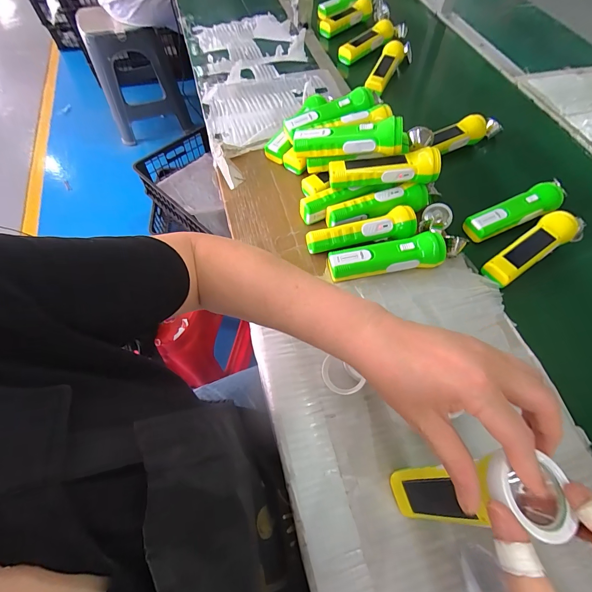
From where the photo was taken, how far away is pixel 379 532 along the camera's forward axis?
0.328m

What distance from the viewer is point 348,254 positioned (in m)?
0.451

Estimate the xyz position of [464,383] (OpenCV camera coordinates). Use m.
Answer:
(0.103, 0.053, 0.197)

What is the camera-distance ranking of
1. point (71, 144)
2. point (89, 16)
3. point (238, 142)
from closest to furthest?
1. point (238, 142)
2. point (89, 16)
3. point (71, 144)

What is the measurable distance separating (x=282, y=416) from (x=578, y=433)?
1.110ft

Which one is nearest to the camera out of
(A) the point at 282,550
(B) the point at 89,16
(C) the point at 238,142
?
(A) the point at 282,550

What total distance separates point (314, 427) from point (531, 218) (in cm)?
44.6

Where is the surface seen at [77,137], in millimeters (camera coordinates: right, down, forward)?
(-1012, -735, 1478)

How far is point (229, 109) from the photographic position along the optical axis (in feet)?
2.116

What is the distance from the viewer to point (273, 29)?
713 millimetres

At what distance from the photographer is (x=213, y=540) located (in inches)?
7.97

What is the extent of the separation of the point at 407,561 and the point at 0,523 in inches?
13.31

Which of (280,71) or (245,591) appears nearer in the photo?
(245,591)

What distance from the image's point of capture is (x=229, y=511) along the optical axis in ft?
0.741

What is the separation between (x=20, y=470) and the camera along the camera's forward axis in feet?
0.456

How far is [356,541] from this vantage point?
1.059 ft

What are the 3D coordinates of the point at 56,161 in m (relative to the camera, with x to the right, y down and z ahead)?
(-1.168, -0.659, 1.561)

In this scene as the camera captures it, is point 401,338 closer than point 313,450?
Yes

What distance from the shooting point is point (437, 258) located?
44.1cm

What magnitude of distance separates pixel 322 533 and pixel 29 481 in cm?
28.4

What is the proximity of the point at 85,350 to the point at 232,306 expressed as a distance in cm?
12.5

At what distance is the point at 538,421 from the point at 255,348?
0.295 meters
